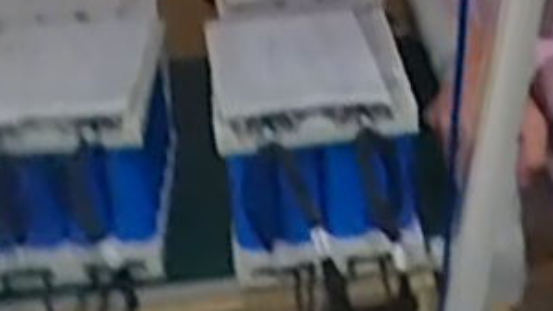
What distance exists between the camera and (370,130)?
1.036 meters

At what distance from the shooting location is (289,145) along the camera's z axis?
1045 mm

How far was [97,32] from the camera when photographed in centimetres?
121.9

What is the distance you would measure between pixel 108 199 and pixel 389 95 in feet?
0.888

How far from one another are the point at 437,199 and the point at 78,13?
0.421m

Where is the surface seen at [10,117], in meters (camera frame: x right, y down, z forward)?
(-0.223, -0.031, 1.081)

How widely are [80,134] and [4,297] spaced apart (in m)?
0.169

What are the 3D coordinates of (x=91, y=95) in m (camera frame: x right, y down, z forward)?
(-0.157, -0.051, 1.094)

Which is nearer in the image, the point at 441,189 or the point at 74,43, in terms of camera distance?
the point at 441,189

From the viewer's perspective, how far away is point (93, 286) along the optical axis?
1134mm

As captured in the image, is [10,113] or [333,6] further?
[333,6]

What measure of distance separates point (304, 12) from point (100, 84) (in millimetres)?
212

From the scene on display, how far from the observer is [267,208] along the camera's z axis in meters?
1.082

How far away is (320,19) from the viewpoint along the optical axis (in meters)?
1.189

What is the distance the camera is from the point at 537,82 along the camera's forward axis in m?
1.072

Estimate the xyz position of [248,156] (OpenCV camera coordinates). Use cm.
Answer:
(-2.3, 0.1, 105.1)

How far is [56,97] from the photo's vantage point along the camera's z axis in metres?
1.097

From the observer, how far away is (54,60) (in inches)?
45.55

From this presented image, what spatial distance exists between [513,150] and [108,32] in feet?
1.330

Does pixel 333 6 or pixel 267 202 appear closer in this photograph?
pixel 267 202

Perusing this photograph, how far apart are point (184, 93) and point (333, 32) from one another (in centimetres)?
21.0
